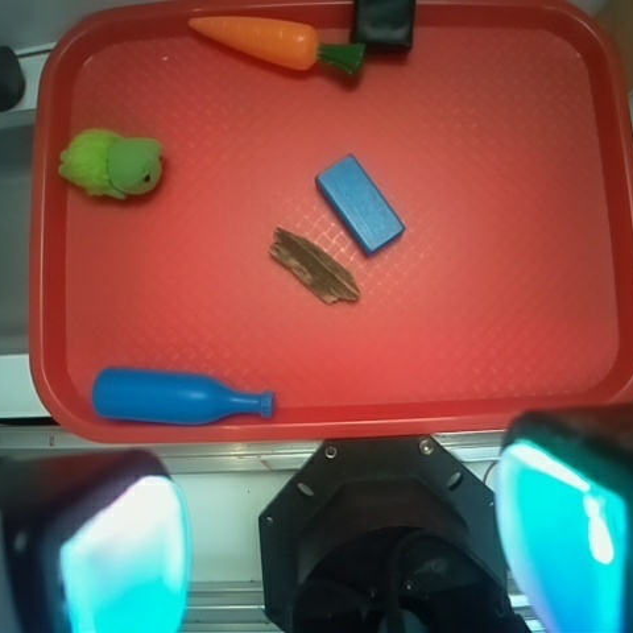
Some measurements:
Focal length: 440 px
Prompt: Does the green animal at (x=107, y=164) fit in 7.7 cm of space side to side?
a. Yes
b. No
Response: a

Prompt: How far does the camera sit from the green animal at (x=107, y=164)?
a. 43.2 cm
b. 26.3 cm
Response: b

